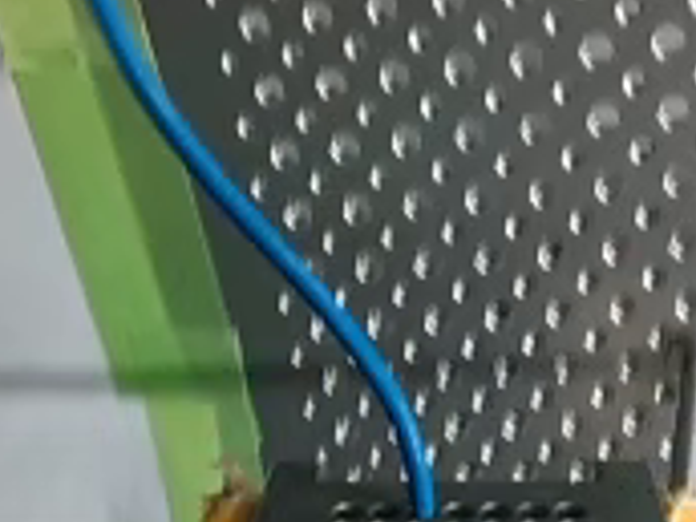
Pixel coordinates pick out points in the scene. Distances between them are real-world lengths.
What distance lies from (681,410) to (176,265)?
0.173m

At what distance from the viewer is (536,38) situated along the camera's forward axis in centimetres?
35.0

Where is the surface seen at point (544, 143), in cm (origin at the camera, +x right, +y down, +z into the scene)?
(5.8, -3.5, 36.1)

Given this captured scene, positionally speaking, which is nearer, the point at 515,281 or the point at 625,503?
the point at 625,503

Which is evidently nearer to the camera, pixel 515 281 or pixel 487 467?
pixel 515 281

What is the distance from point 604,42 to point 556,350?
0.097 meters

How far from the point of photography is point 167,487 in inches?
17.75

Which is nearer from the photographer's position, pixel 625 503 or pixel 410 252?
pixel 625 503

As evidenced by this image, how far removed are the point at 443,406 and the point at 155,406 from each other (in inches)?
4.17

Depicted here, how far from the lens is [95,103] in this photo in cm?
39.9

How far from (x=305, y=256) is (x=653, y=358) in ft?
0.381

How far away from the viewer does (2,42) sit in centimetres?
40.2

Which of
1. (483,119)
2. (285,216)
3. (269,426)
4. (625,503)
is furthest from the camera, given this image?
(269,426)

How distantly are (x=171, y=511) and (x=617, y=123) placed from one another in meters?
0.220

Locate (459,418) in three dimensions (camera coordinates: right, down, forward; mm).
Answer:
(37, 53, 406)

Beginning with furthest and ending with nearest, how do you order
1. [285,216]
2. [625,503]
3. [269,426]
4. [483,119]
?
[269,426] > [285,216] > [483,119] > [625,503]

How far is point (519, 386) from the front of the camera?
0.393 m

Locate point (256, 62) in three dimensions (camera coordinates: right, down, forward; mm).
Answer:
(-27, -59, 378)

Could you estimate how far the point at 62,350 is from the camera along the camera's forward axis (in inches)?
17.38

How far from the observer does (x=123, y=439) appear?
44.9 cm

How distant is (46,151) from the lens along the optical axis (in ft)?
1.351

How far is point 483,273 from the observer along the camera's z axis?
0.382m
